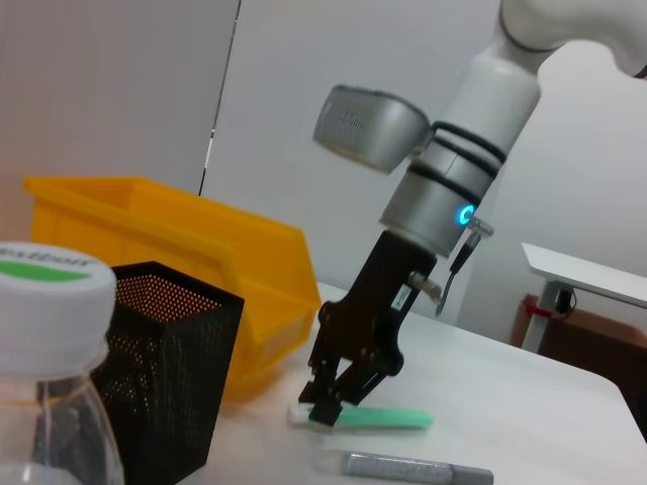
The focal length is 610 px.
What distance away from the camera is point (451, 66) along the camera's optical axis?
80.4 cm

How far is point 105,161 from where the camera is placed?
26.79 inches

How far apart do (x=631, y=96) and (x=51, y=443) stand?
2.66 m

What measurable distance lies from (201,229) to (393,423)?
0.24 meters

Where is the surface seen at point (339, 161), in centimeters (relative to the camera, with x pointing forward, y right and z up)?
(85.8, 3.1, 11.8)

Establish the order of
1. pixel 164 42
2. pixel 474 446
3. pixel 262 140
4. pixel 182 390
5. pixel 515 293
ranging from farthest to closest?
1. pixel 515 293
2. pixel 262 140
3. pixel 164 42
4. pixel 474 446
5. pixel 182 390

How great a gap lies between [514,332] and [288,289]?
218.9cm

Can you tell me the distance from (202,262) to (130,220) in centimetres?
6.5

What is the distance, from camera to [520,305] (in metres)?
2.56

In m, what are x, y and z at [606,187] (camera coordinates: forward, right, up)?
(2.454, 1.141, 0.229)

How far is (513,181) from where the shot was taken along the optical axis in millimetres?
2547

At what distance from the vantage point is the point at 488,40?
2.588ft

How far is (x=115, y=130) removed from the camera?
26.83 inches

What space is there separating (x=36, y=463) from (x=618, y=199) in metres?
2.64

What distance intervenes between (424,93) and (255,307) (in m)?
0.42

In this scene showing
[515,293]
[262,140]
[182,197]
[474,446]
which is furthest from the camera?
[515,293]

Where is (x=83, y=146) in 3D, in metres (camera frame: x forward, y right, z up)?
(0.638, -0.240, 0.102)

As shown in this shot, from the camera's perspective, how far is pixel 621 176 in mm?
2435

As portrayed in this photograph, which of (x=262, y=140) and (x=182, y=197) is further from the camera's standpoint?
(x=262, y=140)

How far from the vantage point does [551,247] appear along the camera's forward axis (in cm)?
253.5

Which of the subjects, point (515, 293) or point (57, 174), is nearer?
point (57, 174)

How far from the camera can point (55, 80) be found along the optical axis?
57.5 cm

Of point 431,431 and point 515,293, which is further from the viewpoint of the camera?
point 515,293
